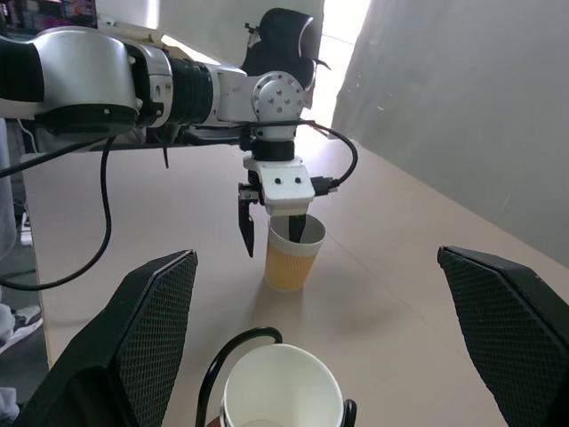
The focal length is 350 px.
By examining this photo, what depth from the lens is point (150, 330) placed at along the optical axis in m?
0.070

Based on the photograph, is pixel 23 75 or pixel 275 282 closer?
pixel 23 75

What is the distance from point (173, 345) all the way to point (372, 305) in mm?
412

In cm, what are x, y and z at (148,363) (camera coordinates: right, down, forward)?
(-2.6, 2.9, 6.8)

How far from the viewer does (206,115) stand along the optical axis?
0.330 meters

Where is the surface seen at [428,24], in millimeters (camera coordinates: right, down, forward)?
(384, -493, 894)

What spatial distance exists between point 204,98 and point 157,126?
0.050 meters

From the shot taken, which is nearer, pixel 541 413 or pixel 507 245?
pixel 541 413

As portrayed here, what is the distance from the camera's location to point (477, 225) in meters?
0.748

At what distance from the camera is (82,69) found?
237mm

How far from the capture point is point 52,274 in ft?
1.268

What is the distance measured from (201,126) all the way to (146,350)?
309 mm

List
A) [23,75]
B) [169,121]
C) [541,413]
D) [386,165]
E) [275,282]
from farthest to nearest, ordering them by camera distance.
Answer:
[386,165]
[275,282]
[169,121]
[23,75]
[541,413]

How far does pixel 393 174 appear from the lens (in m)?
0.875

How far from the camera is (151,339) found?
7.0 centimetres

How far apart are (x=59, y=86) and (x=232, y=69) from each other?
0.154m

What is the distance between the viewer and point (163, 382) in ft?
0.244

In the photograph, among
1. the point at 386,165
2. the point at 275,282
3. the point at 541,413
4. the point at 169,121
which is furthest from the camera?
the point at 386,165

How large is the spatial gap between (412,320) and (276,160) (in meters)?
0.274

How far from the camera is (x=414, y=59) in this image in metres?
0.930

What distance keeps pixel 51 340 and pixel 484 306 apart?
0.375 metres

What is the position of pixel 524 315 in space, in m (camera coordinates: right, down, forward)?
(0.048, 0.020, 0.067)
